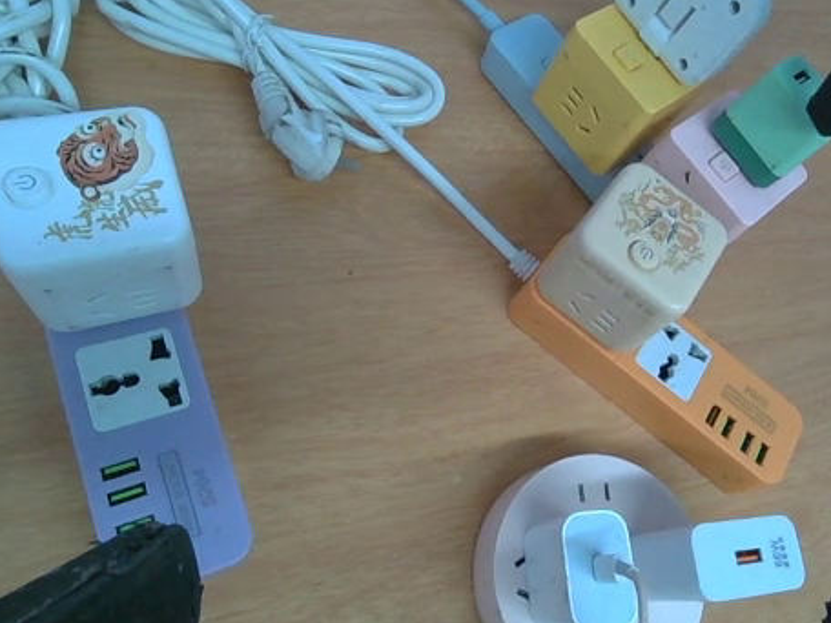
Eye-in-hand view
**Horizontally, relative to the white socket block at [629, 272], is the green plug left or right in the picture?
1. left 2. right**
2

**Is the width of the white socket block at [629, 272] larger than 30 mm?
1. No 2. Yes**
2

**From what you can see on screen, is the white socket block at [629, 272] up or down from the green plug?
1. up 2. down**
2

